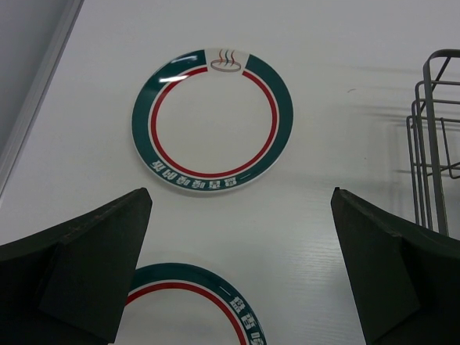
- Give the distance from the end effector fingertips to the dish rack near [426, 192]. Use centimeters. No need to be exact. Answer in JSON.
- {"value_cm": 23}
